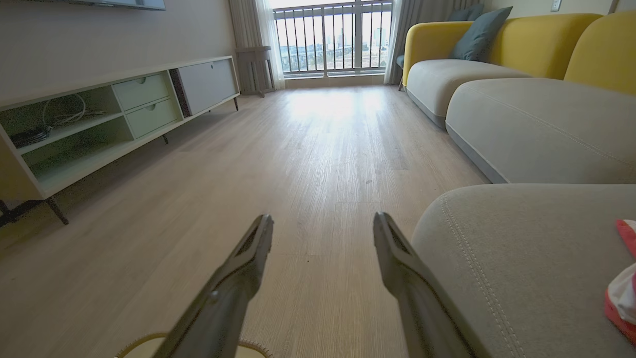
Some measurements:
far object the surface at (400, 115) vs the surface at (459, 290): The surface at (400, 115)
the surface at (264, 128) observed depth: 2.1 meters
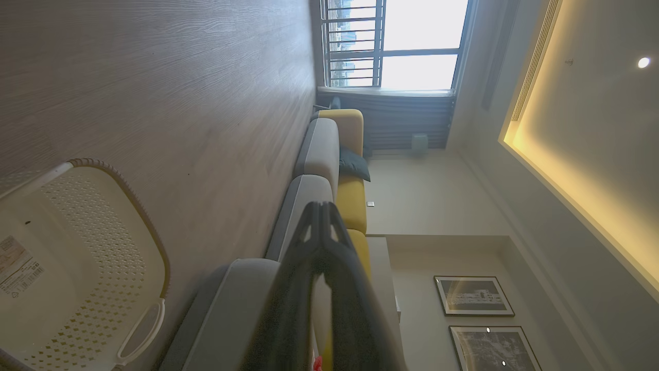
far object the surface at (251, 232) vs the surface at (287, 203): The surface at (287, 203)
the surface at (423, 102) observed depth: 3.8 meters
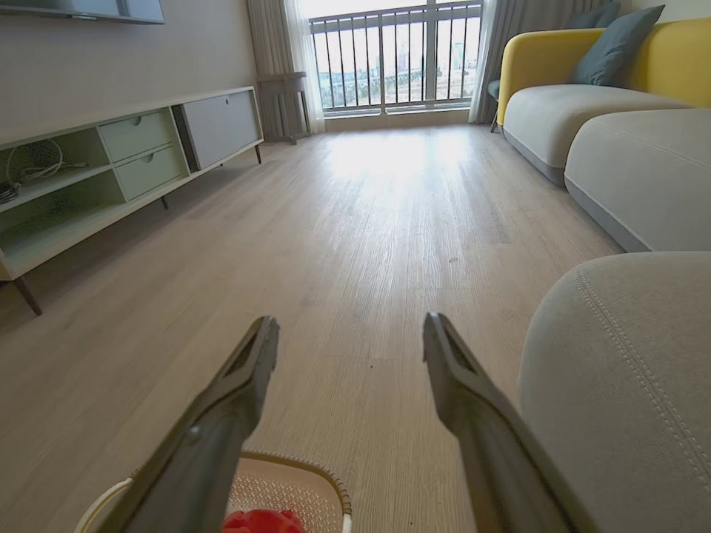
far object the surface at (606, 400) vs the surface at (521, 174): The surface at (521, 174)
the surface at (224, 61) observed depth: 2.8 meters
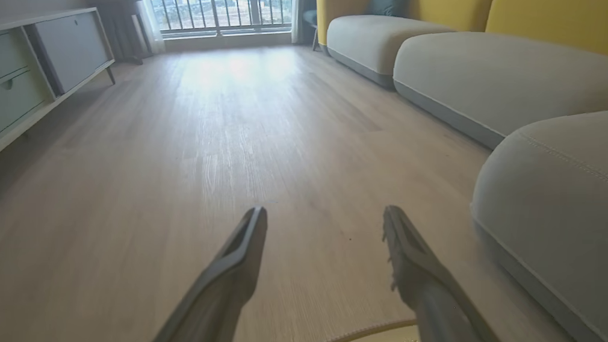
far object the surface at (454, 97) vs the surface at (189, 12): The surface at (189, 12)
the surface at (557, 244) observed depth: 0.5 meters
